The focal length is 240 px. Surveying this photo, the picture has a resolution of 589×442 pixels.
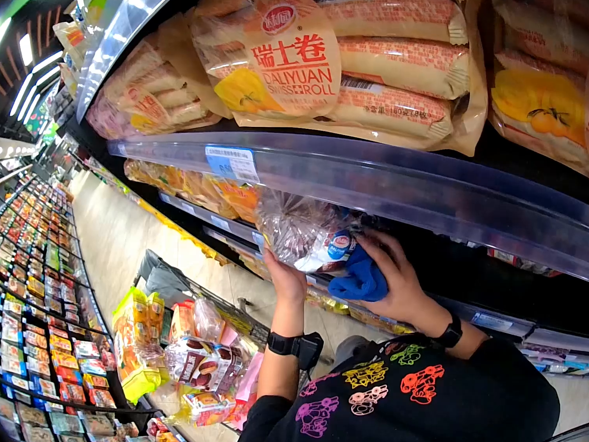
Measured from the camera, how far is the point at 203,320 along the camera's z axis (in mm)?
646

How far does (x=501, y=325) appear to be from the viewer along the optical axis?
0.269 m

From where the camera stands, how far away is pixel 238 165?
8.78 inches

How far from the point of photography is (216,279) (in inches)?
72.73

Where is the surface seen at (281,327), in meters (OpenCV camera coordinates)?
(-0.022, 0.172, 0.365)

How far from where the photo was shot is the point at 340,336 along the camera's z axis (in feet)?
4.301

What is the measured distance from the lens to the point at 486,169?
0.097m

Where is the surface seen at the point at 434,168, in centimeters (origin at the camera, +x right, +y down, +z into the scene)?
(7.7, -3.0, 11.6)

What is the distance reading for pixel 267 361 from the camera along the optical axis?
1.192 feet

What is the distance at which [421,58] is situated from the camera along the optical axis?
82 mm

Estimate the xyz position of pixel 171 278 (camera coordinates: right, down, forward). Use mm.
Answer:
(-549, 254, 949)

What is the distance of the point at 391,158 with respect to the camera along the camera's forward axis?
134 millimetres

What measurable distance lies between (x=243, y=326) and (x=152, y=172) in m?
0.688
